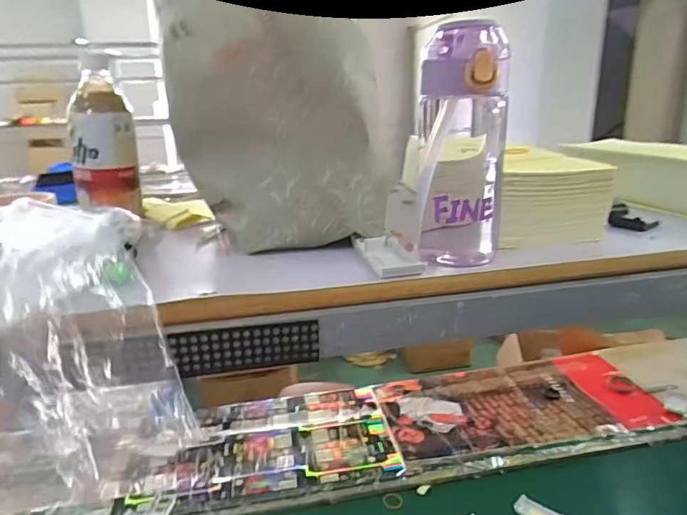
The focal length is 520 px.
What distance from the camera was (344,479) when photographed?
103.3 centimetres

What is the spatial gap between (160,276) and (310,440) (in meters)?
0.76

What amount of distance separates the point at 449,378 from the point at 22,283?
1.22 meters

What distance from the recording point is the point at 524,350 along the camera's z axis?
270.3 centimetres

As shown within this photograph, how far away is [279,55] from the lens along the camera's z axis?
469mm

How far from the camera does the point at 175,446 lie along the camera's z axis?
1147 mm

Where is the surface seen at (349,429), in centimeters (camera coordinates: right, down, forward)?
(1.5, 39.9, 119.3)

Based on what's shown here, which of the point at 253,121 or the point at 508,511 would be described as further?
the point at 508,511

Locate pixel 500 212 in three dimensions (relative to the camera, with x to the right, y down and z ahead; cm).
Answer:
(13.9, -4.0, 45.4)

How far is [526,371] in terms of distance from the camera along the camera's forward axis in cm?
147.5

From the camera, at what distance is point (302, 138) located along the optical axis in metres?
0.47

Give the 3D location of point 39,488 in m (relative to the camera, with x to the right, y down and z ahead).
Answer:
(-0.606, 0.460, 1.029)

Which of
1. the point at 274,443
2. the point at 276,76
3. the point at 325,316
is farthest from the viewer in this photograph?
the point at 274,443

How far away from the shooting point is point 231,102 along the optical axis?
1.632ft

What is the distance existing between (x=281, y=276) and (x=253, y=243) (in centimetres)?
4.9

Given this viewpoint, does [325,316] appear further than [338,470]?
No

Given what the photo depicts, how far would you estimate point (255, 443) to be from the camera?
1.15 meters

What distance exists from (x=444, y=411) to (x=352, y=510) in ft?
1.28

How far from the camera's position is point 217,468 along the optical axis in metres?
1.08

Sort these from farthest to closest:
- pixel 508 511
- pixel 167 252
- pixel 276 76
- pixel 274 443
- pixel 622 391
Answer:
pixel 622 391, pixel 274 443, pixel 508 511, pixel 167 252, pixel 276 76

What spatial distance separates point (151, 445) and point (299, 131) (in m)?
0.94

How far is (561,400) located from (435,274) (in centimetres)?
107.2

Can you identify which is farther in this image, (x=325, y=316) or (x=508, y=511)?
(x=508, y=511)
